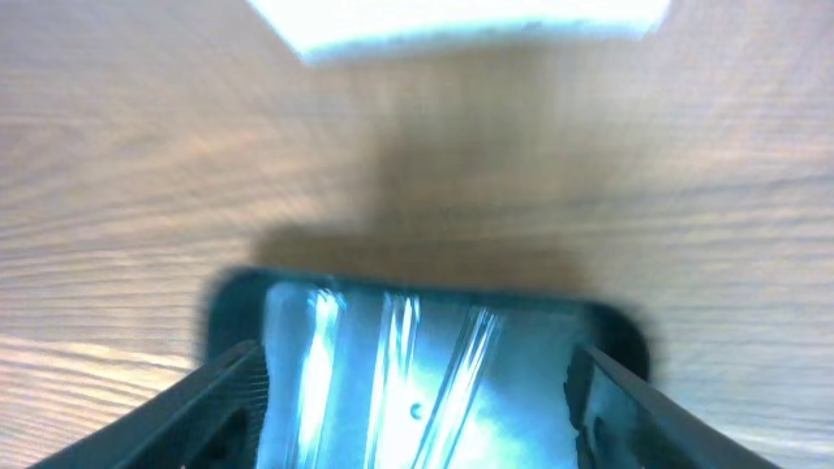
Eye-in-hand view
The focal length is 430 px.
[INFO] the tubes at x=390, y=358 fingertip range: 10.8 centimetres
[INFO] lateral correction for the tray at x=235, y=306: left
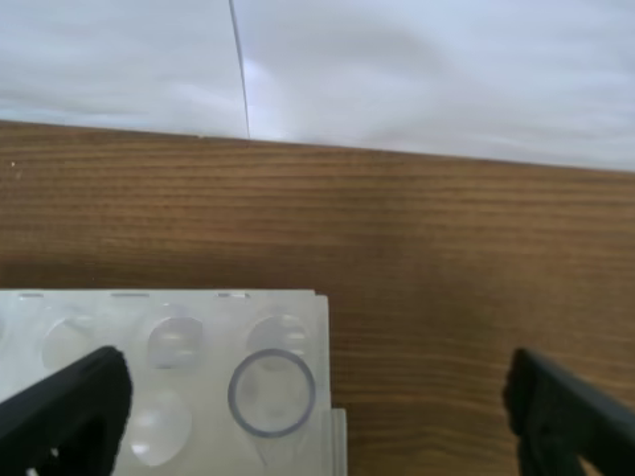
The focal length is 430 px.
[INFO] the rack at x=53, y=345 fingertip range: 8.3 centimetres
